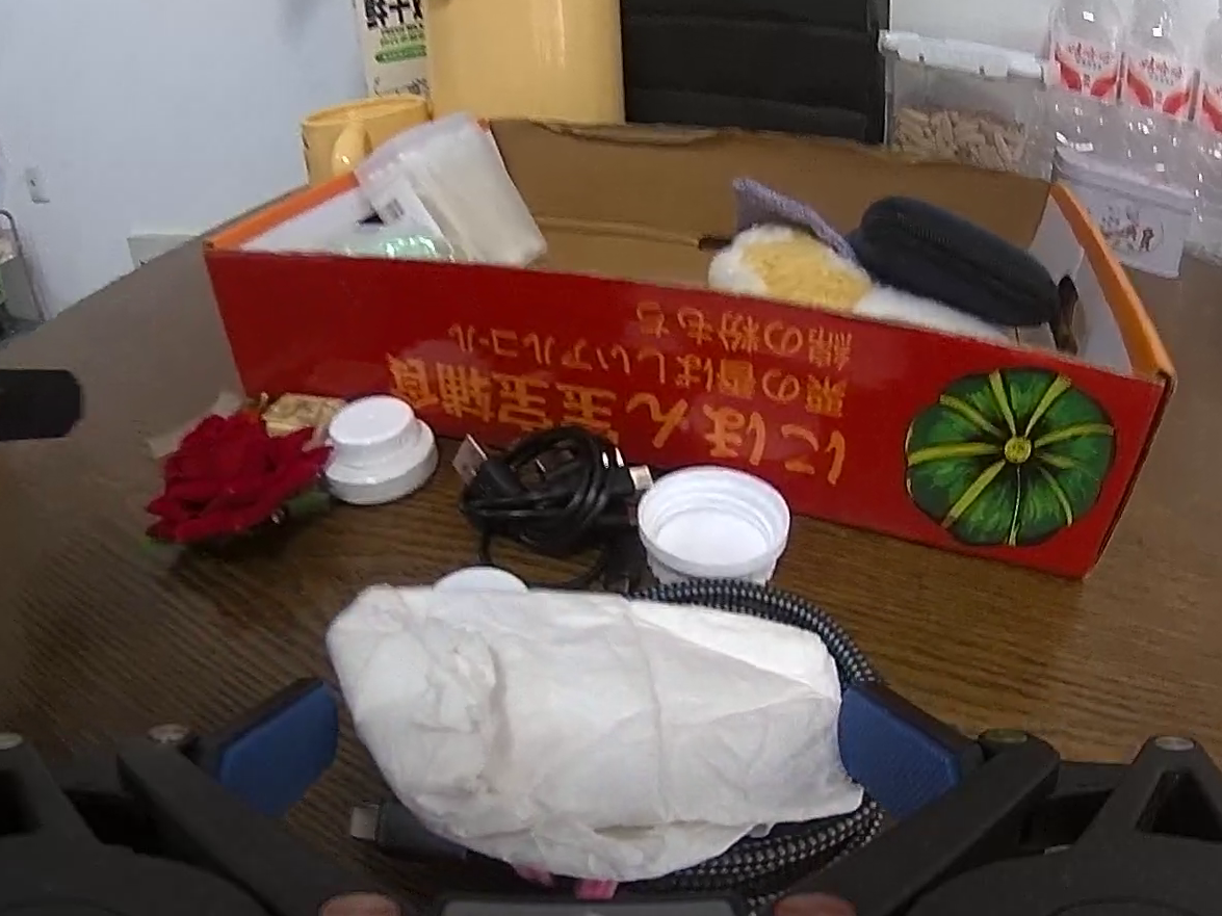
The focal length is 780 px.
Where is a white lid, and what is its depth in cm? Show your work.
Location: (707, 521)
Opposite edges: (637, 520), (790, 526)
Apparent size = √((790 - 637)² + (526 - 520)²) = 153 px
True size ≈ 4.2 cm
Depth = focal length · true size / apparent size = 780 · 4.2 / 153 = 21.4 cm
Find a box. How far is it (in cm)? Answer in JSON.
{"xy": [910, 432], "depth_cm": 19.6}
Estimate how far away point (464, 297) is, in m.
0.228
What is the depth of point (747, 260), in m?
0.241
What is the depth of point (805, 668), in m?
0.132
